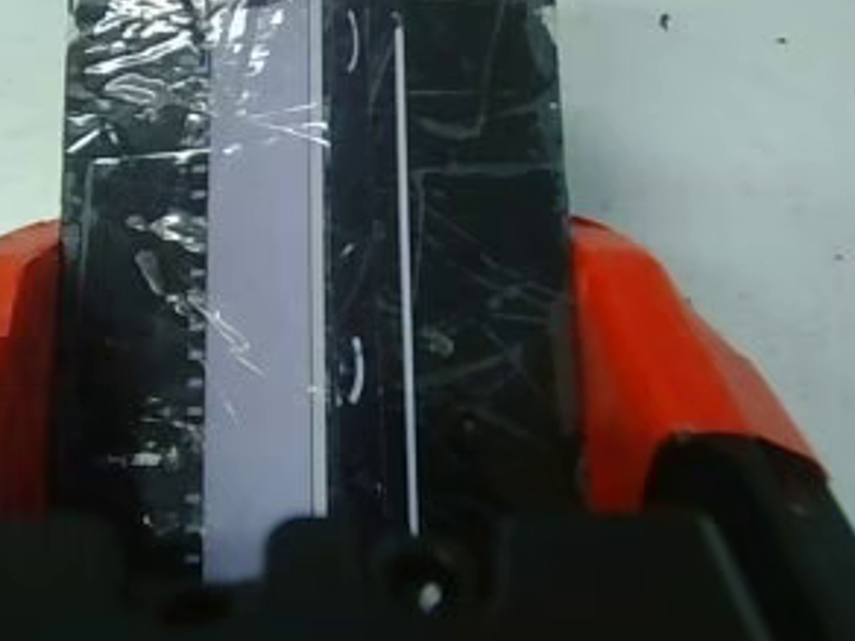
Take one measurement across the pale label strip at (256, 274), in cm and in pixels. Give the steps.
Real size ≈ 1.3 cm
Opposite edges: (208, 273), (323, 276)
Apparent size = √((323 - 208)² + (276 - 273)²) = 115 px
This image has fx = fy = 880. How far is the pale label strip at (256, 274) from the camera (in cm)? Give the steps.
Depth = focal length × real size / apparent size = 880 × 1.3 / 115 = 9.9 cm
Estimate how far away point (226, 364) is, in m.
0.100
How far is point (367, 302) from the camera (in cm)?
9.9
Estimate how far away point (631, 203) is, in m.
0.121
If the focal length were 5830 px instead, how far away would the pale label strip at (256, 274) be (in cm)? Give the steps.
Depth = focal length × real size / apparent size = 5830 × 1.3 / 115 = 65.9 cm
